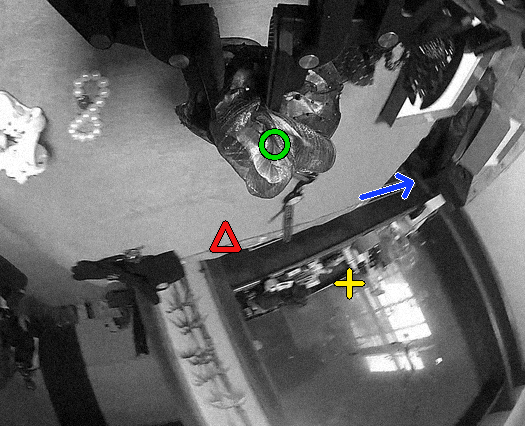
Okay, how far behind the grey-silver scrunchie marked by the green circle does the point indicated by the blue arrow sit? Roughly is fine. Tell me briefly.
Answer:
My estimate is 112 cm.
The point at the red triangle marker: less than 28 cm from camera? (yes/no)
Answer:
No
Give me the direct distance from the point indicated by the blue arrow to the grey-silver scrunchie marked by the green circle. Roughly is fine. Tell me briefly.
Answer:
My estimate is 138 cm.
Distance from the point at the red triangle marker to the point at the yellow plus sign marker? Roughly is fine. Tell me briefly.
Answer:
Around 70 cm.
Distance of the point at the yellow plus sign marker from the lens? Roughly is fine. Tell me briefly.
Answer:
105 cm.
